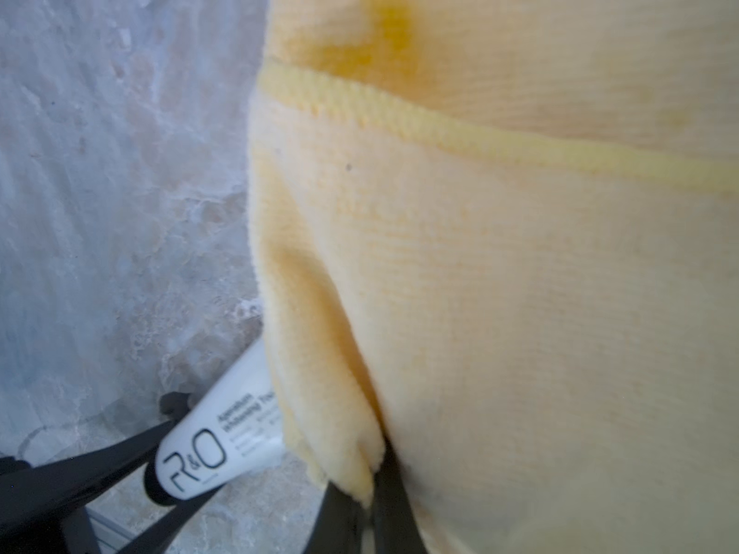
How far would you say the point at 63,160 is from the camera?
0.500ft

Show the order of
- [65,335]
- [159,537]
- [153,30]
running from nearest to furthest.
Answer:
[153,30], [159,537], [65,335]

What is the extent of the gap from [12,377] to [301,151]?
0.37 meters

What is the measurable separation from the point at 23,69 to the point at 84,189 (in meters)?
0.05

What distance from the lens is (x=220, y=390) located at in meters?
0.12

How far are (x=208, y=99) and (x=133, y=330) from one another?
12.8cm

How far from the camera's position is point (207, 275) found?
13.6cm

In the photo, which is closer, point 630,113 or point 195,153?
point 630,113

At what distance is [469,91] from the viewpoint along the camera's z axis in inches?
2.37

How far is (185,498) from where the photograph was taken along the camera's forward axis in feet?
0.45

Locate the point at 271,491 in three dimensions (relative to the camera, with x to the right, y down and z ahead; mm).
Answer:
(-52, 106, 165)

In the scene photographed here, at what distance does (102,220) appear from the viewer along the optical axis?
154 mm

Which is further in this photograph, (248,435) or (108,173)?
(108,173)

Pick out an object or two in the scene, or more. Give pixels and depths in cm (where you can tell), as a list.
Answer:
- tube (214,431): 12.1 cm
- yellow cloth (521,287)

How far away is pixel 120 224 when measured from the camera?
14.9 cm

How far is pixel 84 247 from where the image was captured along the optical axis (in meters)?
0.17

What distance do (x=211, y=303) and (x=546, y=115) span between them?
138 millimetres

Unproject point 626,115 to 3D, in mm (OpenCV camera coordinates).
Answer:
(51, -30, 60)
